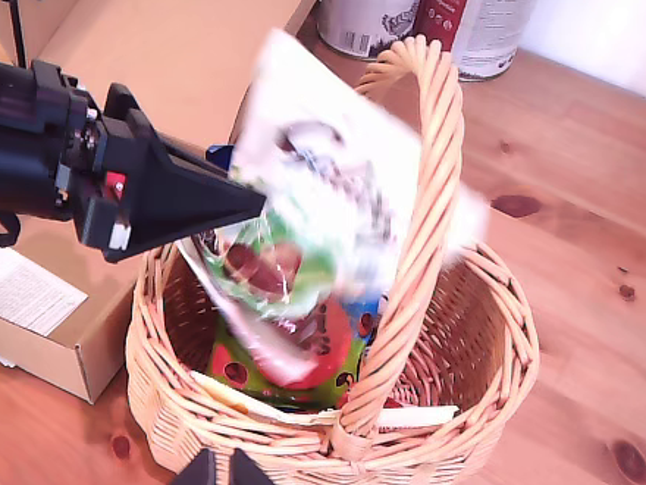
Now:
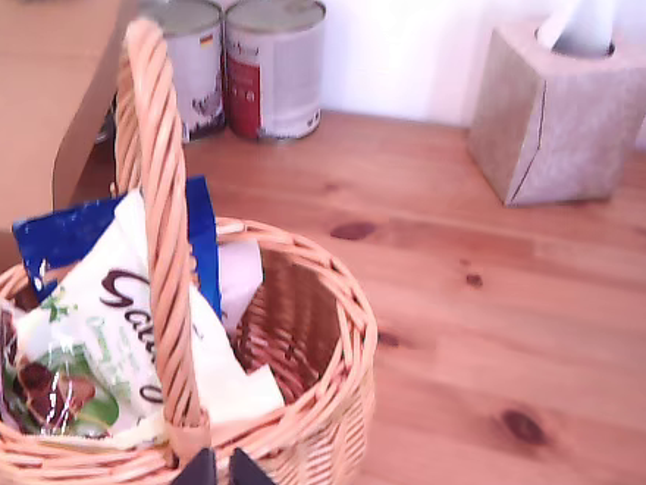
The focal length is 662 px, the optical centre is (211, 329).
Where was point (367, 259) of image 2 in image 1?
[524, 242]
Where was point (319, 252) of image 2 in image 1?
[500, 266]
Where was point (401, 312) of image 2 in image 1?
[545, 311]
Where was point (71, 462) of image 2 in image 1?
[238, 424]
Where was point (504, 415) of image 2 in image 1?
[616, 444]
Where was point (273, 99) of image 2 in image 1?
[471, 34]
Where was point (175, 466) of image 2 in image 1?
[326, 454]
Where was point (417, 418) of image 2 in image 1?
[532, 425]
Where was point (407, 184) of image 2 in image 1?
[587, 164]
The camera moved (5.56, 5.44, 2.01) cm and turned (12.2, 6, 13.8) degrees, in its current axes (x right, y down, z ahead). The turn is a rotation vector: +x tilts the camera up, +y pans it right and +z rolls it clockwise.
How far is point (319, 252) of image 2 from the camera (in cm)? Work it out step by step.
Same point in image 1: (500, 266)
Lens distortion: small
Without the rotation = (500, 266) rotated by (-12.2, -6, -13.8) degrees = (414, 350)
Parallax in y = 350 - 252 = 98 px
Pixels from centre = 350 - 329 = 21 px
Depth = (focal length * move down - pixels from centre * move ahead) / parallax = (662 * 5.44 - 21 * 2.01) / 98 = (3601.28 - 42.21) / 98 = 3559.07 / 98 = 36.3 cm
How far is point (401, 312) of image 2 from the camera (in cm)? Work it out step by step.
Same point in image 1: (545, 311)
Lens distortion: small
Without the rotation = (545, 311) rotated by (-12.2, -6, -13.8) degrees = (467, 381)
Parallax in y = 381 - 312 = 69 px
Pixels from centre = 381 - 329 = 52 px
Depth = (focal length * move down - pixels from centre * move ahead) / parallax = (662 * 5.44 - 52 * 2.01) / 69 = (3601.28 - 104.52) / 69 = 3496.76 / 69 = 50.7 cm
